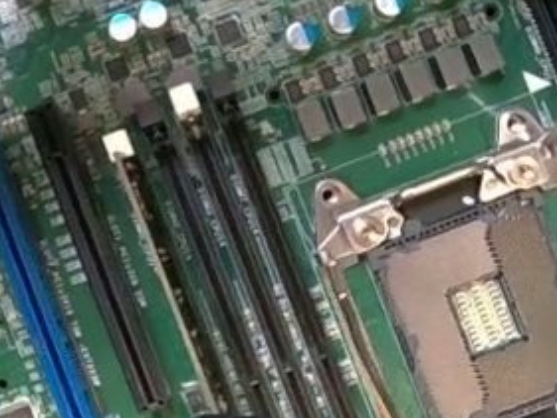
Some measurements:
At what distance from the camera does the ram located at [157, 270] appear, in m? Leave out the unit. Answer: 0.22
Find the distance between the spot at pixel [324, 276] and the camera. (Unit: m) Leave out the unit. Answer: 0.23
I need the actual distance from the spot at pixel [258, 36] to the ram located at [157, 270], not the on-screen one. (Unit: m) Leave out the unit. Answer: 0.07
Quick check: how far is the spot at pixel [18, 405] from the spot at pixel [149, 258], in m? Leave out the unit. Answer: 0.06
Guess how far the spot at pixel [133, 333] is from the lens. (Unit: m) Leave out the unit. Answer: 0.21
